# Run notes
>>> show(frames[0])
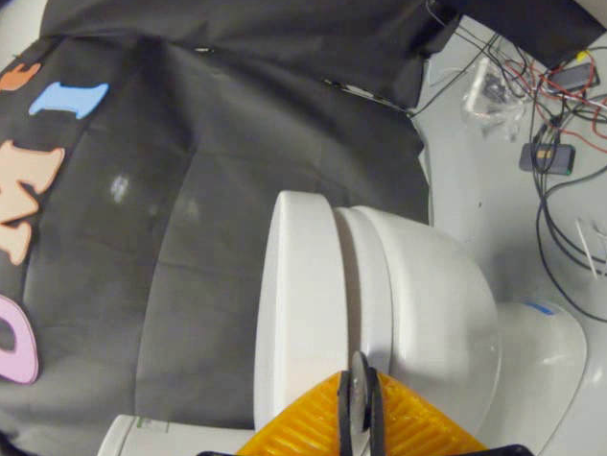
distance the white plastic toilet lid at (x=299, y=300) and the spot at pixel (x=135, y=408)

The distance is about 764 mm.

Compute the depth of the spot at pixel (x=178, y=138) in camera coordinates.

Roughly 826 mm.

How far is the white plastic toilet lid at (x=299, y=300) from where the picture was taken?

That's 142 mm.

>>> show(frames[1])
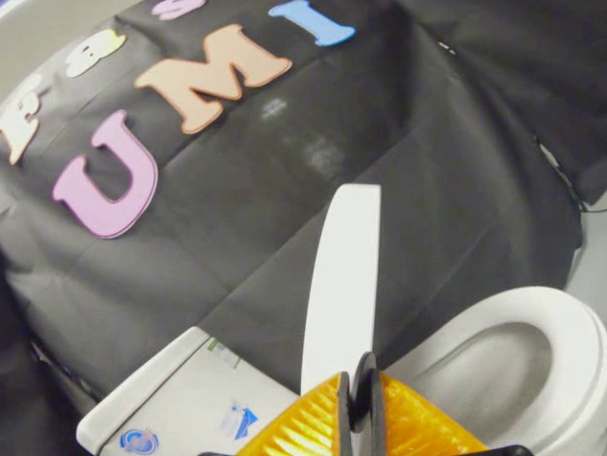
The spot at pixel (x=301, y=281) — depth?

733 mm from the camera.

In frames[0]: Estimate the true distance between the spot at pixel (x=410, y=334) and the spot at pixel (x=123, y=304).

Close to 735 mm.

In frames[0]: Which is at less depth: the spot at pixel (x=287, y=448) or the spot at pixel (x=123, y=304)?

The spot at pixel (x=287, y=448) is closer to the camera.

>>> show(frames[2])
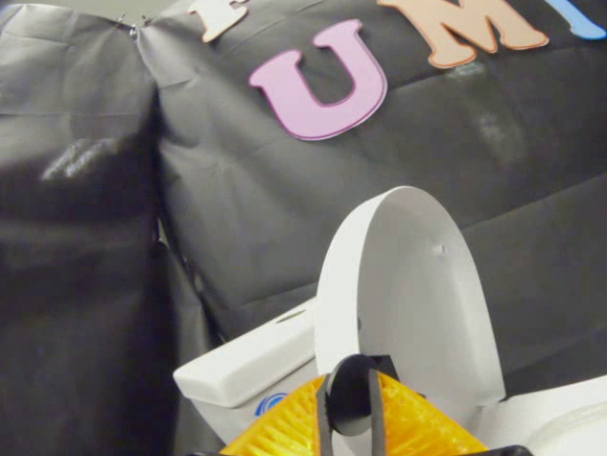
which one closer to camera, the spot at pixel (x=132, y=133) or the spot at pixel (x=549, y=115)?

It's the spot at pixel (x=549, y=115).

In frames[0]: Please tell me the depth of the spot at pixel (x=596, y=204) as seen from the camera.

It's 307 mm away.

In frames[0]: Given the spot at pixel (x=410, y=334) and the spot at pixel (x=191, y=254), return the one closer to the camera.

The spot at pixel (x=410, y=334).

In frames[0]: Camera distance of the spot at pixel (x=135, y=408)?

Around 573 mm.

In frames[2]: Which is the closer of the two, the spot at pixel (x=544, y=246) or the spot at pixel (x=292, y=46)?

The spot at pixel (x=544, y=246), it seems.

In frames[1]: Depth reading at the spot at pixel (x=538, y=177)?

Roughly 768 mm from the viewpoint.

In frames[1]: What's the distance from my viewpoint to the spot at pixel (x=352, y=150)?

Depth: 786 mm.

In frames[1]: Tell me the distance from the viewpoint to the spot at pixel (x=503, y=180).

Roughly 758 mm.

